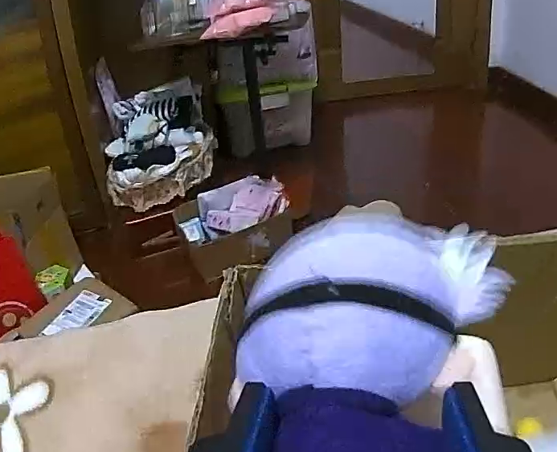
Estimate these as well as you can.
Which of the purple-clothed plush doll at (350, 356) or pixel (441, 171) is the shorter distance from the camera?
the purple-clothed plush doll at (350, 356)

Need depth of pixel (461, 408) from the camera. No need to be exact.
around 0.1 metres

How far away does pixel (341, 156) sit from the point where this was shot? No need to be exact.
around 1.5 metres

Depth reading at pixel (9, 388)? No need to be exact.
around 0.3 metres

Estimate depth: pixel (434, 37). No need to be exact.
around 1.9 metres

How far away does pixel (159, 282) sit from the point where this was shot? No need to be exact.
around 1.1 metres

What is the distance between the camera and pixel (337, 111)? No need to be exact.
around 1.9 metres

